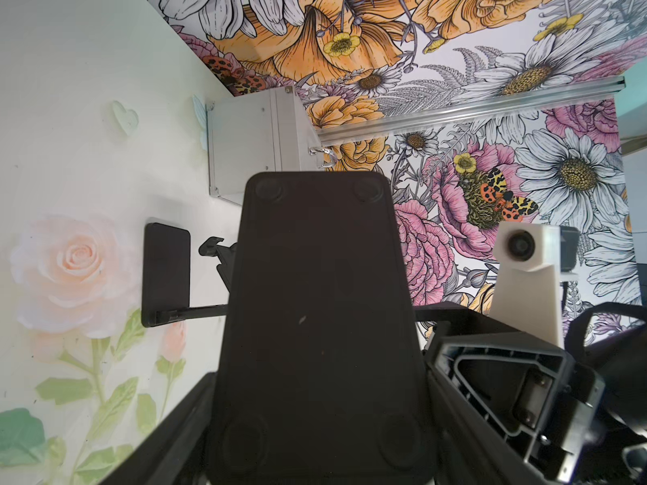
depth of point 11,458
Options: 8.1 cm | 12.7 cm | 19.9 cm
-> 19.9 cm
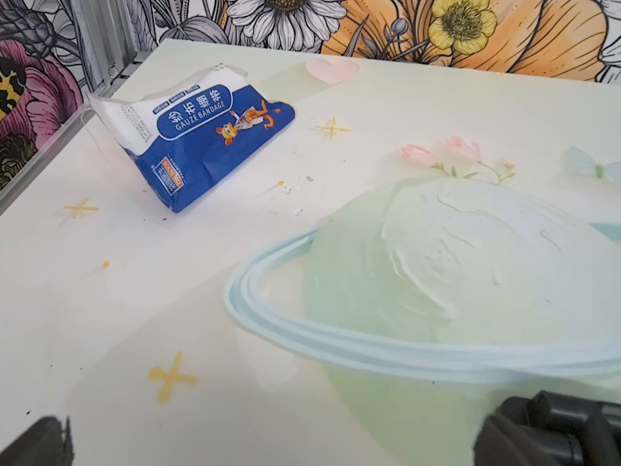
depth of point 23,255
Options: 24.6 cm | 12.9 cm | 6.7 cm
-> 24.6 cm
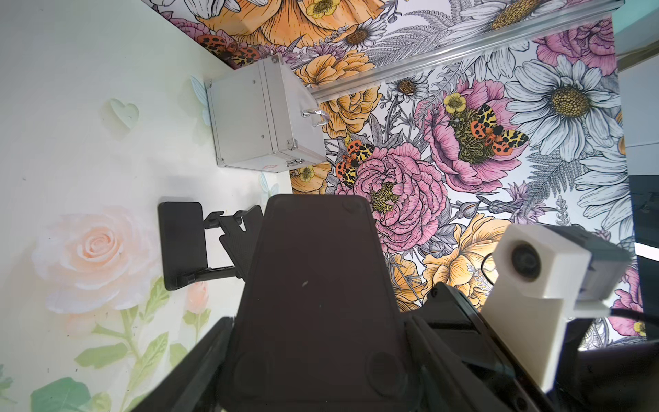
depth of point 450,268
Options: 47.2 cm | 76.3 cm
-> 76.3 cm
